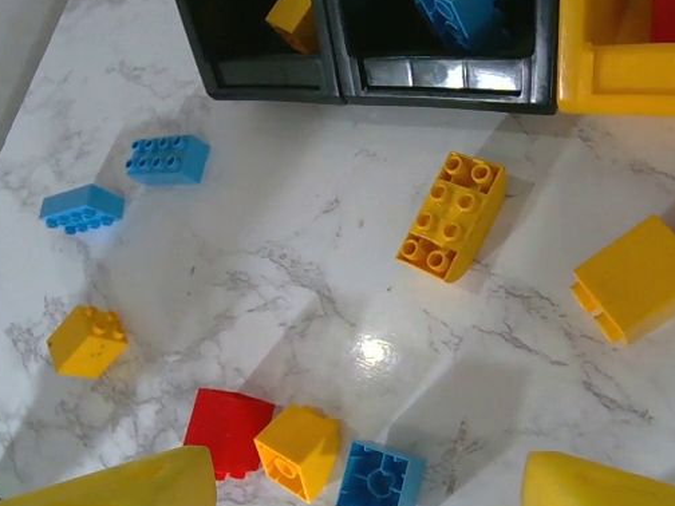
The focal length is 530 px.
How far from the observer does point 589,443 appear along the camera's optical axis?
21.3 cm

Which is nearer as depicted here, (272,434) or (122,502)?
(122,502)

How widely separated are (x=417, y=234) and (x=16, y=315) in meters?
0.39

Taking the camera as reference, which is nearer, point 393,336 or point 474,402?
point 474,402

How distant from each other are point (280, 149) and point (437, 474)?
23.2cm

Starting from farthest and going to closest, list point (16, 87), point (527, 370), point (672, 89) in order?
1. point (16, 87)
2. point (527, 370)
3. point (672, 89)

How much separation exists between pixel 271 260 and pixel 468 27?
177mm

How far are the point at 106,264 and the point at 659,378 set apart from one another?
39.1 centimetres

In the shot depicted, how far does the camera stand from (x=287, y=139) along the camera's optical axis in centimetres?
36.7

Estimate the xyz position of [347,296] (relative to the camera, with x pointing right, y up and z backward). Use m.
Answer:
(0.006, -0.025, -0.301)

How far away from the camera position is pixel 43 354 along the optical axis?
0.44 m

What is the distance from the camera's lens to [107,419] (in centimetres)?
37.4

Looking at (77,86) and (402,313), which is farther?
(77,86)

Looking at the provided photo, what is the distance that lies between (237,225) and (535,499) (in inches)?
12.01

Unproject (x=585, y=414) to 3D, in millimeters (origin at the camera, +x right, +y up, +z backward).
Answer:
(107, -69, -218)

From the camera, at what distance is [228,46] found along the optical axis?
0.37 meters

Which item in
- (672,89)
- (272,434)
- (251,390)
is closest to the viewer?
(672,89)

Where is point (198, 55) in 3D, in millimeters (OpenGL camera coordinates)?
(-92, 131, -360)

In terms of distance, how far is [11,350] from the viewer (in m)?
0.47

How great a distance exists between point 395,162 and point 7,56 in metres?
0.57

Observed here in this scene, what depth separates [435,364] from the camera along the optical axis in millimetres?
260

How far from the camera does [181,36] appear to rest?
478 millimetres

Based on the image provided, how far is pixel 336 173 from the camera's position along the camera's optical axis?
33.4 cm
